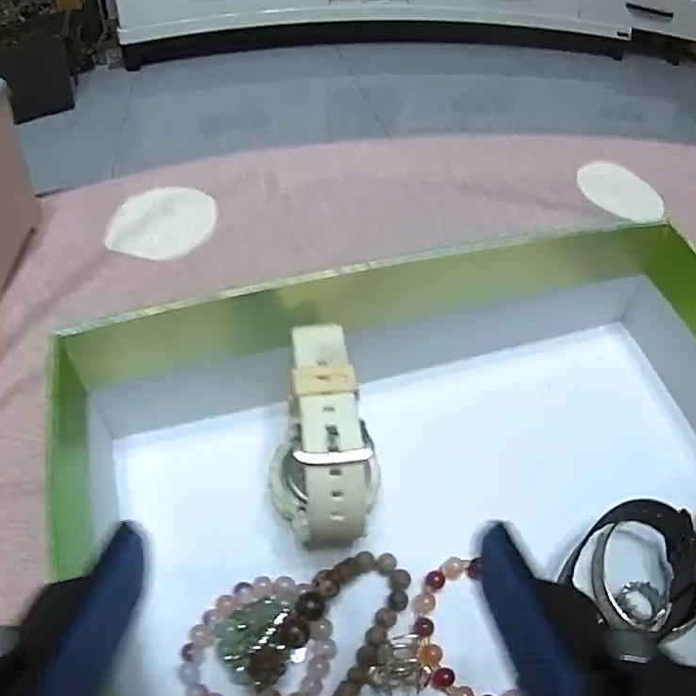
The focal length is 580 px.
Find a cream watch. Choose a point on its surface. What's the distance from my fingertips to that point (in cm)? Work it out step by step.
Where the fingertips would meet: at (307, 529), depth ≈ 13.1 cm
Cream watch: at (321, 476), depth ≈ 17.9 cm
Ahead = object depth - fingertip depth = 17.9 - 13.1 = 4.8 cm
Right of the fingertips ≈ 0.4 cm
Down from the fingertips ≈ -0.4 cm
Total distance = √(ahead² + right² + down²) = √(4.8² + 0.4² + (-0.4)²) = 4.8 cm
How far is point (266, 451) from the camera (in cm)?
24.5
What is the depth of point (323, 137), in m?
1.232
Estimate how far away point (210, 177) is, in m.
0.364
